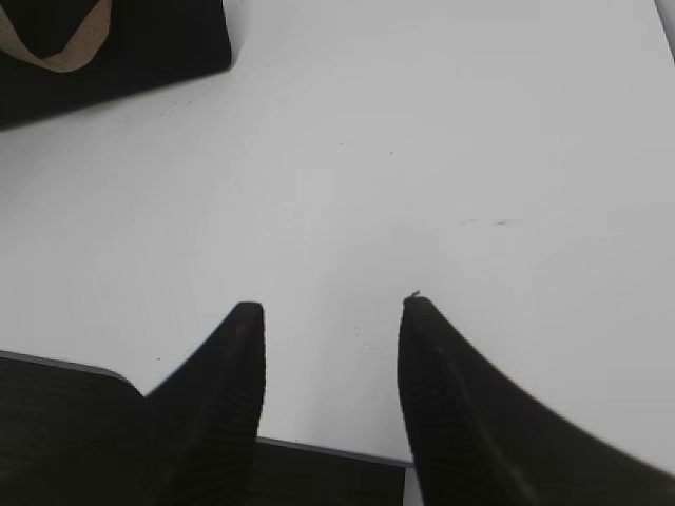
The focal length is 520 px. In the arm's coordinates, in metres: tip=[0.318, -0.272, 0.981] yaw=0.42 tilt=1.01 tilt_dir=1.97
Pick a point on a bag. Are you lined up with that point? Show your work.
Bag: at (159, 42)
Spot straight below the gripper: (316, 480)
Gap right in the picture ≈ -0.133 m
Gap up in the picture ≈ 0.323 m
Picture right, in the arm's axes = (cos(yaw), sin(yaw)) = (cos(0.42), sin(0.42)) = (0.913, 0.408)
Picture up, in the arm's axes = (-sin(yaw), cos(yaw)) = (-0.408, 0.913)
Move = gap right × picture right + gap up × picture up = -0.133 × (0.913, 0.408) + 0.323 × (-0.408, 0.913) = (-0.253, 0.241) m
Target = tip + move = (0.318, -0.272) + (-0.253, 0.241) = (0.065, -0.031) m
Length of the move = √((-0.253)² + 0.241²) = 0.349 m
Lined up (within 0.02 m)? 0.349 ≥ 0.02, so no
